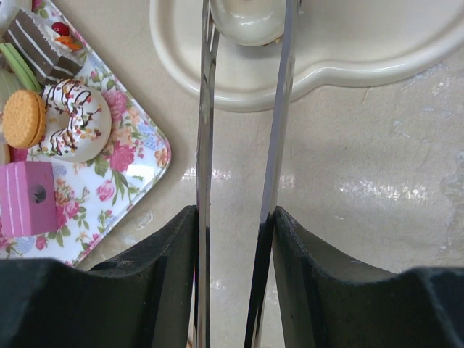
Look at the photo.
Is nudging the orange biscuit to the left in the camera frame the way to close the gap between it and the gripper? Answer: No
Suppose the wrist-camera picture is spun 180 degrees. Of the pink cake or the orange biscuit, which ends up closer to the image's top? Answer: The pink cake
Which side of centre would the orange biscuit appear on in a copy of this photo wrongly mirrored left-to-right twice, left or right? Answer: Left
